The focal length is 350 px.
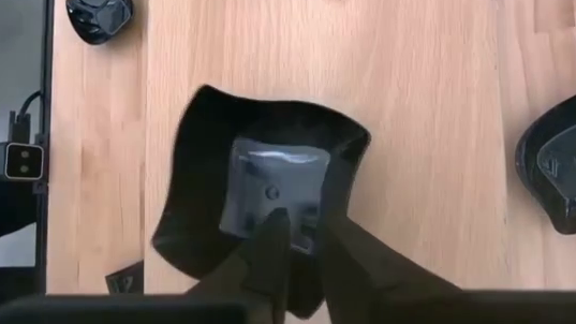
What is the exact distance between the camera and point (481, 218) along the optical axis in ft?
0.515

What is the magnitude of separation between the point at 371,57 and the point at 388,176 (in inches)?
2.36

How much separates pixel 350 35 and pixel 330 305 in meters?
0.136

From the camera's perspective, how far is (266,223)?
9.0 centimetres

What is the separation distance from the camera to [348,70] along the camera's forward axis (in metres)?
0.178

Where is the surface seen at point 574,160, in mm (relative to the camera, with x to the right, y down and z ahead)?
(212, -1, 266)

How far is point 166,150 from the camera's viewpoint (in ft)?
0.679

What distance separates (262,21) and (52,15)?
41.8 cm

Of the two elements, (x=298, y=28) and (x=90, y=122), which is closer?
(x=298, y=28)

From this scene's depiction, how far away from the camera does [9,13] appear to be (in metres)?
1.656

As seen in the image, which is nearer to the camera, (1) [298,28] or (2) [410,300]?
(2) [410,300]

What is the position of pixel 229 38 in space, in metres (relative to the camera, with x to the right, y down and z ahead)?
(-0.034, -0.072, 0.199)

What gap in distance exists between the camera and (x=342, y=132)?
162 millimetres

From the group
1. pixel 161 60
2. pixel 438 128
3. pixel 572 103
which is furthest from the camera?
pixel 572 103

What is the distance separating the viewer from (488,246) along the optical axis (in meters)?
0.155

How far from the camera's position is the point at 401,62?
0.561 feet

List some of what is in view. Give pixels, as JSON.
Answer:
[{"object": "plate", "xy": [264, 208]}]

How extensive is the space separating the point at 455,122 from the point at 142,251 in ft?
1.143
